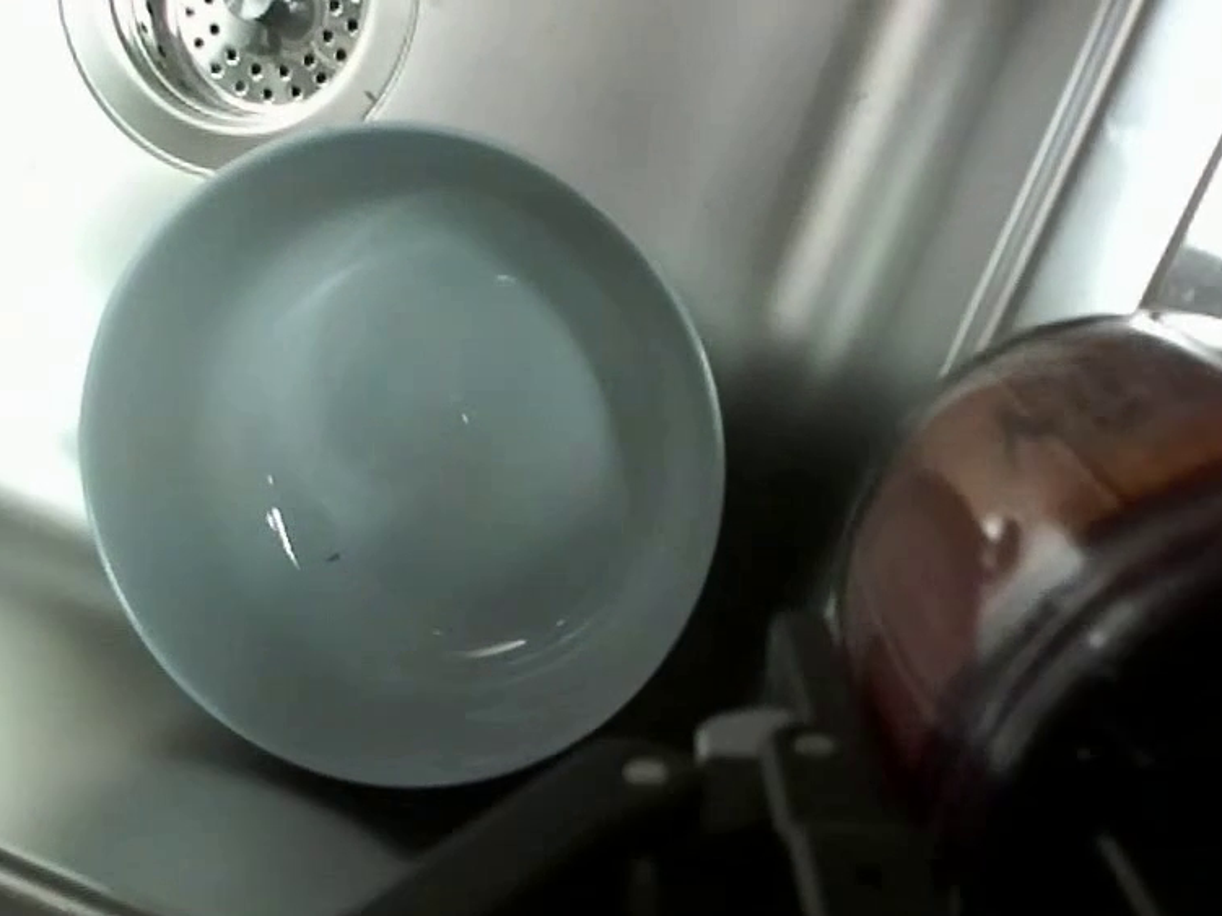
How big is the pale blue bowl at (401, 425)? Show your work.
Physical size ≈ 19.6 cm
Edges: (167, 224), (636, 693)
Size in pixels = √((636 − 167)² + (693 − 224)²) = 663 px
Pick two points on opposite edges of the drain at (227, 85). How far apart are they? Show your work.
Physical size ≈ 9.7 cm
Edges: (88, 85), (384, 85)
Size in pixels = 384 − 88 = 296 px
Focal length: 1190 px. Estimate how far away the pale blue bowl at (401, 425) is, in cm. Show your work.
Distance from the camera = focal length × physical size ÷ size in pixels = 1190 × 19.6 ÷ 663 = 35.2 cm
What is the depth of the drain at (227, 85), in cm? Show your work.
Distance from the camera = focal length × physical size ÷ size in pixels = 1190 × 9.7 ÷ 296 = 39.0 cm
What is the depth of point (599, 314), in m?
0.35
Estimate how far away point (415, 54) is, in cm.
36.7
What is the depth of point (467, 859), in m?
0.11
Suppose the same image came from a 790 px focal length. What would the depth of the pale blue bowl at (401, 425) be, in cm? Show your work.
Distance from the camera = focal length × physical size ÷ size in pixels = 790 × 19.6 ÷ 663 = 23.4 cm
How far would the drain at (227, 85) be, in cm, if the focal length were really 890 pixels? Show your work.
Distance from the camera = focal length × physical size ÷ size in pixels = 890 × 9.7 ÷ 296 = 29.2 cm
